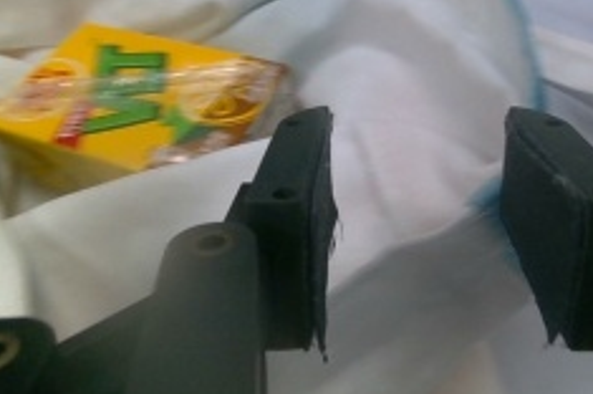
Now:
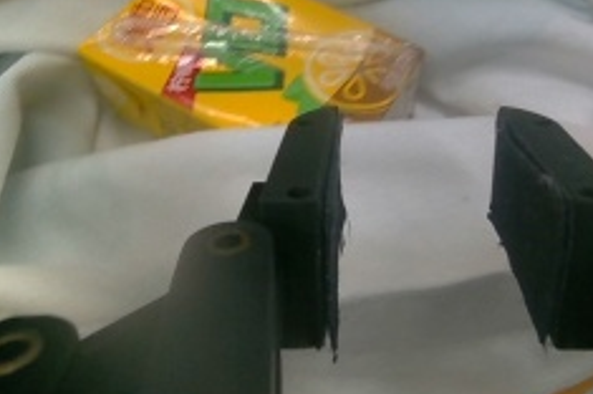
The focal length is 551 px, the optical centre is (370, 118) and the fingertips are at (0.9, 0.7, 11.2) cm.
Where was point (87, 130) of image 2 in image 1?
[4, 197]
